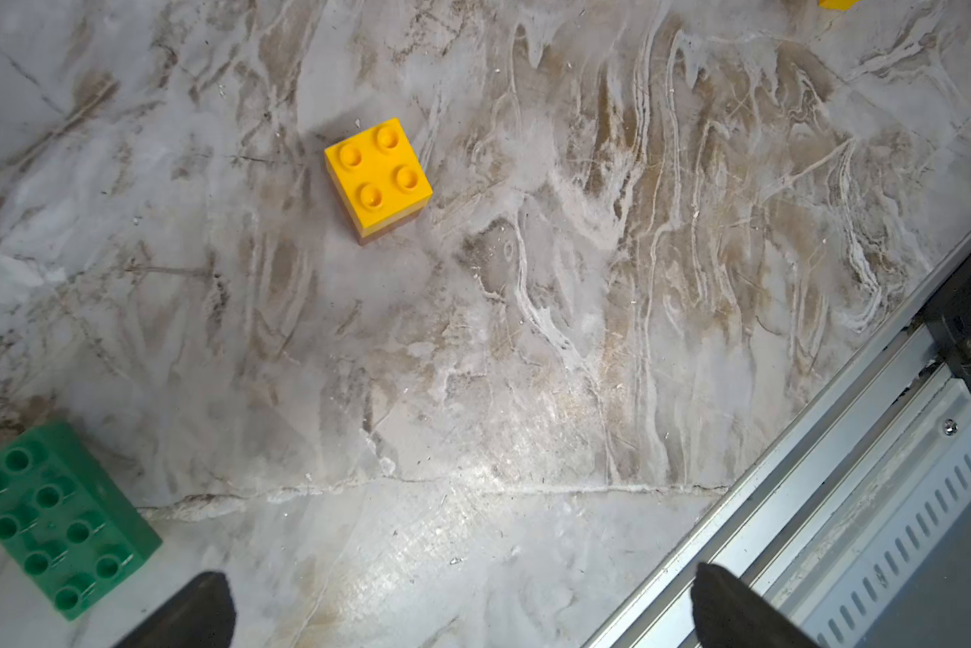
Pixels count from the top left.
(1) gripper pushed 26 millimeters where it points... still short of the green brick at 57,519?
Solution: yes
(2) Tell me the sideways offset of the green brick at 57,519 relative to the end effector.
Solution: left: 5.9 inches
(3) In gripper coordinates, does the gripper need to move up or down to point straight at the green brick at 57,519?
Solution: down
